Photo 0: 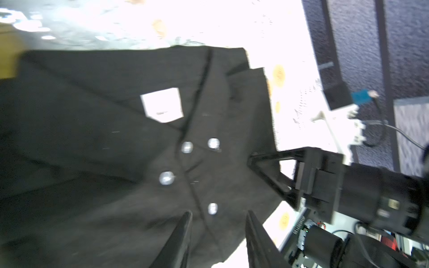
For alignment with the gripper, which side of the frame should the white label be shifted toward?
right
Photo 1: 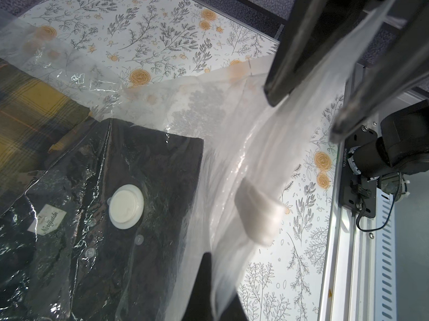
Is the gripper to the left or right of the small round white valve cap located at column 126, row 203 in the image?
right
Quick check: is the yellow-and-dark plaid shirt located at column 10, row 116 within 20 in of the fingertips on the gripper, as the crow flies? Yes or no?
yes
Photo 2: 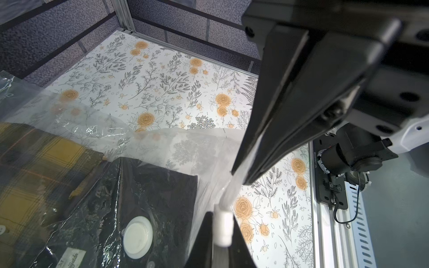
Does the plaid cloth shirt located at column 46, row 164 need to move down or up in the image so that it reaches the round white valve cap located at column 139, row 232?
down
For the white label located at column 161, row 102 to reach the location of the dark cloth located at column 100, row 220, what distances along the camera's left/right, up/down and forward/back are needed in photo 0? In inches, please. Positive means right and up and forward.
[-1.4, -3.5, -1.3]
